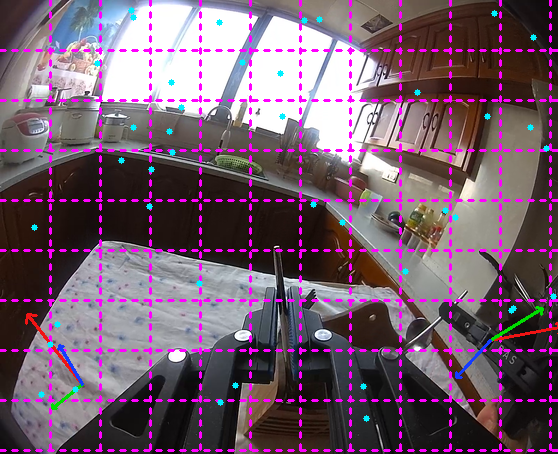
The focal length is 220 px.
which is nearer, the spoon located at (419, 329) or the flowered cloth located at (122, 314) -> spoon
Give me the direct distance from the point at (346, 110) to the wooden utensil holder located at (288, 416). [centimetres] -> 206.1
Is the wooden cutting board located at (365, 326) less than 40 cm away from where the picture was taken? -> yep
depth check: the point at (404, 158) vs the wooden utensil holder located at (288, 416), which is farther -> point at (404, 158)
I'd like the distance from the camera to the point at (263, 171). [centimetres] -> 134.1
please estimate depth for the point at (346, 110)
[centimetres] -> 162.4
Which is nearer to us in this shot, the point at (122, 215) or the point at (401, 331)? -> point at (401, 331)
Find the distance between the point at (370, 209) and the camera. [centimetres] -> 123.2
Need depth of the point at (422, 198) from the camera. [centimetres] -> 112.7
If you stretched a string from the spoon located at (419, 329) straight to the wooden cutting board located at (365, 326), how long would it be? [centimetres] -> 7.4
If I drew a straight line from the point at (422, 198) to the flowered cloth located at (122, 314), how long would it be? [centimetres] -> 147.4
